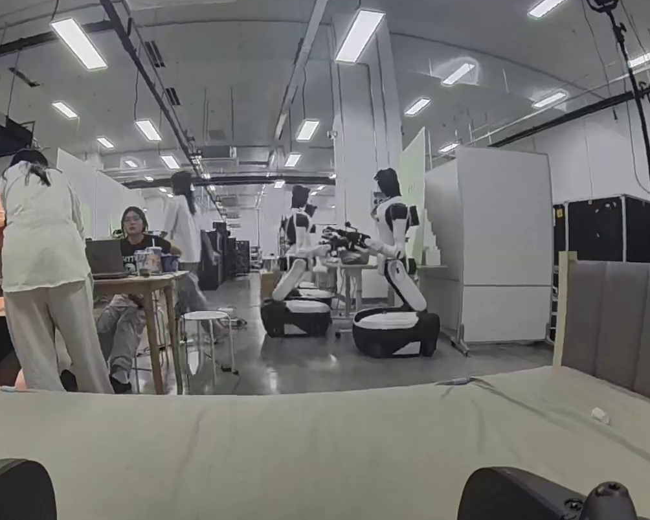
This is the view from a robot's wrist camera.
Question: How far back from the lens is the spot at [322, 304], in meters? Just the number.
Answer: 3.72

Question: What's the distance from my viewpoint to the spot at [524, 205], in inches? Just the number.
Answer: 120

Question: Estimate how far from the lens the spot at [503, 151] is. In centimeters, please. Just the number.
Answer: 300

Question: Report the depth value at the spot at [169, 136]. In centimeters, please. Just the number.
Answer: 729

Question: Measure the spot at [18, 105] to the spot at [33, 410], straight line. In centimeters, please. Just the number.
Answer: 725

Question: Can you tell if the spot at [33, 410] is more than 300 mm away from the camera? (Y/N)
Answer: Y

